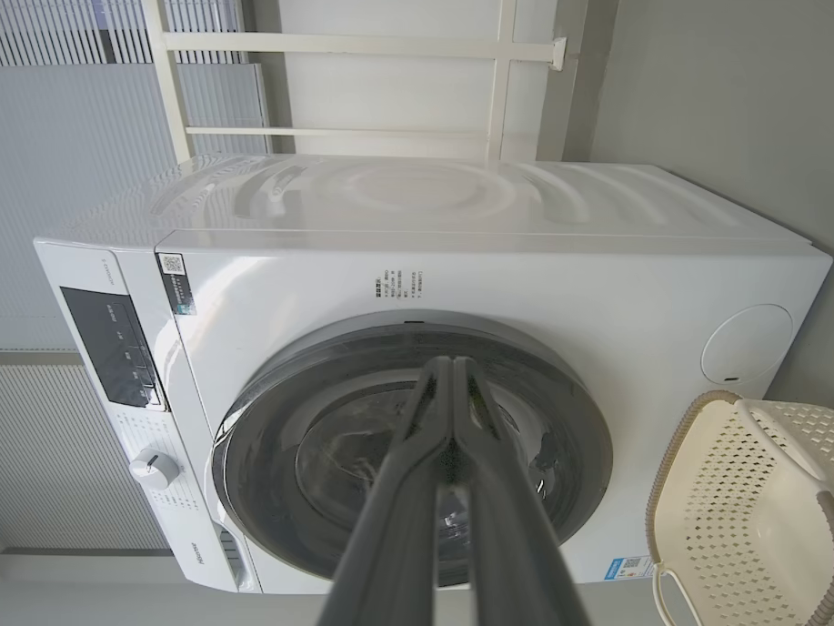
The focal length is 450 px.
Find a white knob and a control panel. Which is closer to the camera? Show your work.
White knob: pixel (155, 469), depth ≈ 49.0 cm
Control panel: pixel (115, 344), depth ≈ 42.9 cm
Compare the depths: 42.9 < 49.0
Answer: control panel
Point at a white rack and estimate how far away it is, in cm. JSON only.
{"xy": [367, 45], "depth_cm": 78.2}
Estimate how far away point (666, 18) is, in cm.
68.1
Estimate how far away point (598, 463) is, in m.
0.469
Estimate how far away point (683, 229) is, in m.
0.441
